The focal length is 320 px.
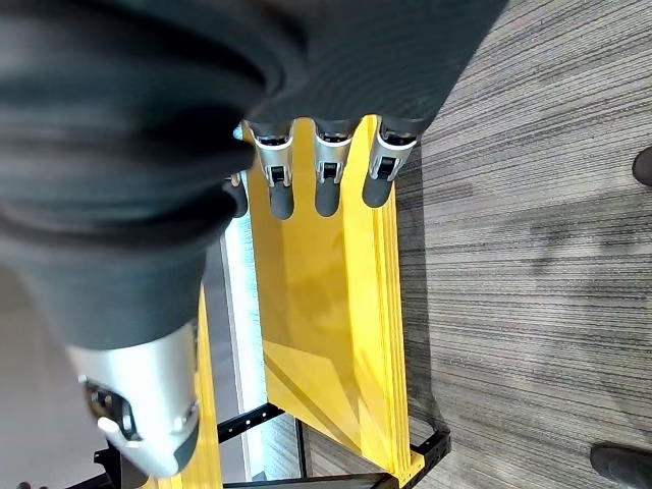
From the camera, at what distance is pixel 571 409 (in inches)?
21.56

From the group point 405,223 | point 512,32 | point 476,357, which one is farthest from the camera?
point 405,223

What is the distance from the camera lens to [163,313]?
0.067 meters

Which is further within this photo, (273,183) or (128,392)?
(273,183)

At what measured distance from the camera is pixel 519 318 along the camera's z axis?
23.32 inches

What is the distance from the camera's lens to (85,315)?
0.201 feet

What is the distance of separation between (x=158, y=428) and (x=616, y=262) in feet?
2.121

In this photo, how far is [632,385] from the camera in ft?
1.592

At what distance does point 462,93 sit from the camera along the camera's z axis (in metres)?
0.612

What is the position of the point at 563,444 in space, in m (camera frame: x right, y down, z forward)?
(0.442, 0.323, 0.559)

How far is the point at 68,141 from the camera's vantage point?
45 mm

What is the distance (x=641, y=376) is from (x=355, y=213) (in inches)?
19.73

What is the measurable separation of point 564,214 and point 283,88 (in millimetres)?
624

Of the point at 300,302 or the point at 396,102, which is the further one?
the point at 300,302

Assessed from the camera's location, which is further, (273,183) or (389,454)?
(389,454)

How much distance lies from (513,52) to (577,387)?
577mm

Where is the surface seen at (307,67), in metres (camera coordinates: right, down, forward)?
(-0.001, -0.037, 0.062)

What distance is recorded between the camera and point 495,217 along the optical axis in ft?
1.967

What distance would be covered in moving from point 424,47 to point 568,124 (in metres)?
0.612

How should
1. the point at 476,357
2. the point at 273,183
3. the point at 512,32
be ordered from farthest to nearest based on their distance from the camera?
the point at 476,357, the point at 512,32, the point at 273,183

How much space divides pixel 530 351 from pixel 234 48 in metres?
0.703

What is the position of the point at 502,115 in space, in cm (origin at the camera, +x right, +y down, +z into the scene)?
(33.9, -25.6, 57.0)

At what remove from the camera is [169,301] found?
0.217ft
